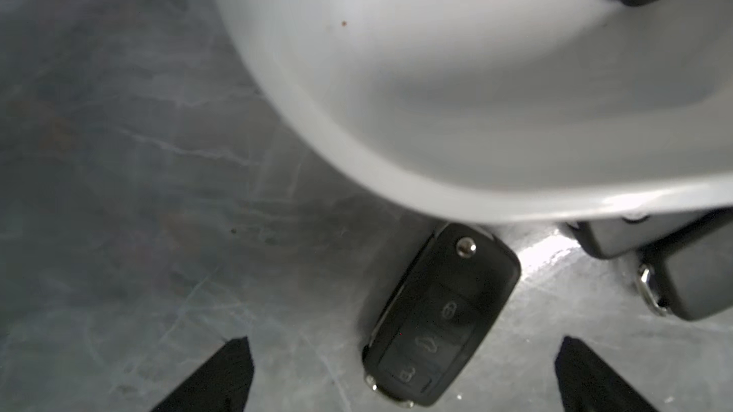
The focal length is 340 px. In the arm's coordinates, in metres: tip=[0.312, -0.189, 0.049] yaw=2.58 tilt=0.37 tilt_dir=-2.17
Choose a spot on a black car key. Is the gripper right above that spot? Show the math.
Black car key: at (442, 310)
Going straight down, the gripper lands at: (410, 313)
Offset right in the image ≈ 0.011 m
Offset up in the image ≈ 0.001 m
Image right, in the arm's axes = (cos(yaw), sin(yaw)) = (cos(2.58), sin(2.58)) = (-0.846, 0.533)
Image up, in the arm's axes = (-sin(yaw), cos(yaw)) = (-0.533, -0.846)
Move = offset right × image right + offset up × image up = 0.011 × (-0.846, 0.533) + 0.001 × (-0.533, -0.846) = (-0.010, 0.005) m
Goal = tip + move = (0.312, -0.189) + (-0.010, 0.005) = (0.302, -0.184) m
Distance to move = √((-0.010)² + 0.005²) = 0.011 m
Lined up (within 0.02 m)? 0.011 < 0.02, so yes
